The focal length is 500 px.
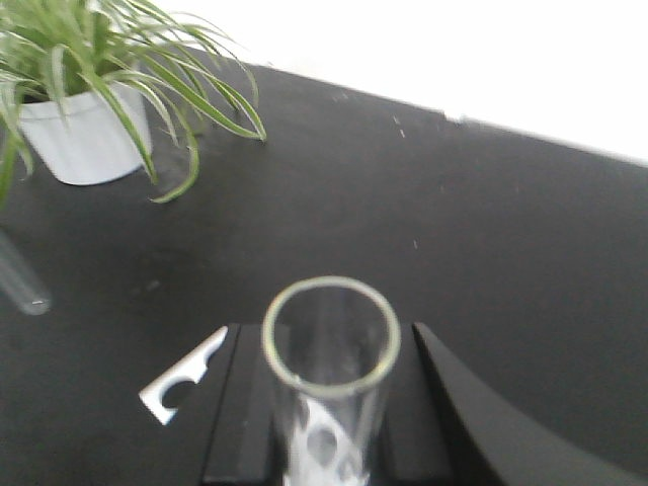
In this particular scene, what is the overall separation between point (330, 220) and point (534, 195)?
0.24 metres

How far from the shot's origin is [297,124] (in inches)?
30.53

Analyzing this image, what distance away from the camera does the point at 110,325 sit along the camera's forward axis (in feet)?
1.59

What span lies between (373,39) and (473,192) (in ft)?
1.05

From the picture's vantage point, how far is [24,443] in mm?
396

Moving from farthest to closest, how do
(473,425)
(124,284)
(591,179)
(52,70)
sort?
(591,179) → (124,284) → (52,70) → (473,425)

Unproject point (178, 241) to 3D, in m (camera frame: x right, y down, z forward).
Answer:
(-0.166, 0.017, 0.577)

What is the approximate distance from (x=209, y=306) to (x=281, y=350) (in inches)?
16.37

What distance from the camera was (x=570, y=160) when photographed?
630 mm

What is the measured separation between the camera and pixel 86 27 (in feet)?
1.86

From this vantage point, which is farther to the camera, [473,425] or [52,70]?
[52,70]

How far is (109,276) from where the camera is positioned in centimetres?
53.9

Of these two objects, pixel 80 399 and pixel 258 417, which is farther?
pixel 80 399

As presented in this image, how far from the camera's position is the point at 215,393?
0.09 m

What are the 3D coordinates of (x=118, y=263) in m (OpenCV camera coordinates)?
(-0.226, 0.041, 0.556)

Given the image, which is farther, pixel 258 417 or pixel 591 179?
pixel 591 179

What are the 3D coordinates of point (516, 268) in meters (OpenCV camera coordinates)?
(0.191, 0.041, 0.498)

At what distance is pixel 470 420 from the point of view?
0.08 meters

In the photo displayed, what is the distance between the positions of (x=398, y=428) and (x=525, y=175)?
0.58 metres

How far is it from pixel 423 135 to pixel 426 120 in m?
0.04

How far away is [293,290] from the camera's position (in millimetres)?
95

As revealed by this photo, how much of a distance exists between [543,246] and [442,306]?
0.14m

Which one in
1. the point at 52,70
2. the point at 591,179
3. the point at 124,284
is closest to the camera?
the point at 52,70
